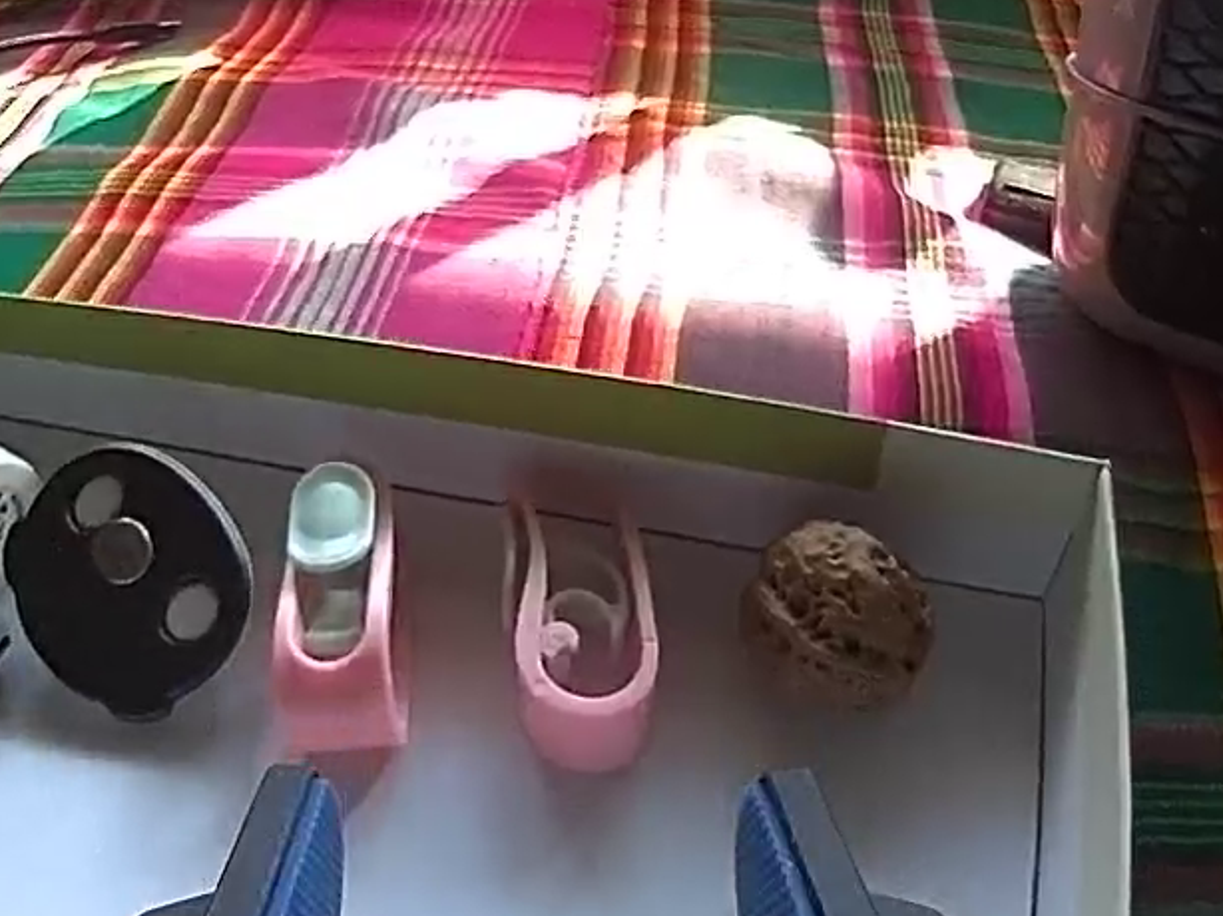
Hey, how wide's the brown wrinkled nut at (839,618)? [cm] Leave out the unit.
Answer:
3.0
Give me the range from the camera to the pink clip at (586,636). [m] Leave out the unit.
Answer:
0.191
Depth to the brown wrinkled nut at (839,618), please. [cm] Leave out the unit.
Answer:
17.8
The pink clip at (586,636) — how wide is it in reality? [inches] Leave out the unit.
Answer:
0.9
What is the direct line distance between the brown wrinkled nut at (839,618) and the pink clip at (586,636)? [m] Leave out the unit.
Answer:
0.040
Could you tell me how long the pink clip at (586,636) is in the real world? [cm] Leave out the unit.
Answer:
4.1
